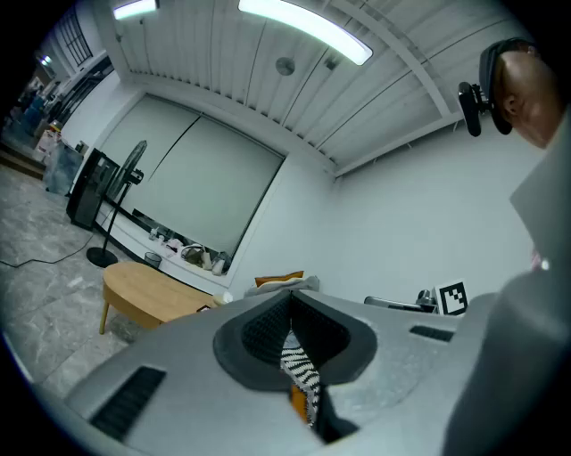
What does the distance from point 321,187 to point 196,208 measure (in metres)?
2.041

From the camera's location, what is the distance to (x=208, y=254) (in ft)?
5.195

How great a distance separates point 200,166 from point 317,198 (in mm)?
1946

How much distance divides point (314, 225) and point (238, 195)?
1.293 m

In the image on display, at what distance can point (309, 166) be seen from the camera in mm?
2210

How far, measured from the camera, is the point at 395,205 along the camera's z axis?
3.821ft

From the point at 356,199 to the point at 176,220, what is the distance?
2.591m

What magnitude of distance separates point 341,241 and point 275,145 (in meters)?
1.837

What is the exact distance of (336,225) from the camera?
6.163 feet

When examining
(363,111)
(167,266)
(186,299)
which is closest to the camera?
(186,299)

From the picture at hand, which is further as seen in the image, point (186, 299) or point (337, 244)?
point (337, 244)

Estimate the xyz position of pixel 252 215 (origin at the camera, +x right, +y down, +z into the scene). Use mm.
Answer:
(-548, -164, 2057)

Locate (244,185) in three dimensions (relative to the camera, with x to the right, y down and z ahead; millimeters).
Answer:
(-662, -642, 2011)

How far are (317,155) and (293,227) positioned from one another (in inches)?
53.25

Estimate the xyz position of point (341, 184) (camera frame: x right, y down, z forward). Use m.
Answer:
(0.954, -0.738, 2.228)

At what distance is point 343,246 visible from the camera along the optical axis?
1.583 metres

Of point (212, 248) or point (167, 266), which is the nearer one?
point (167, 266)

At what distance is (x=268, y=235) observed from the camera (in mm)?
1898

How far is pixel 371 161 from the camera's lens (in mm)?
1750

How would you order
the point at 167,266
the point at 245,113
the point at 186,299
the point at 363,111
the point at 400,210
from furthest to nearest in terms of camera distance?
the point at 245,113 > the point at 167,266 > the point at 363,111 > the point at 400,210 > the point at 186,299

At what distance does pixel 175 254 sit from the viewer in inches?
56.49

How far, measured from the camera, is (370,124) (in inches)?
51.43

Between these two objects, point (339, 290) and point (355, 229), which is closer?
point (339, 290)
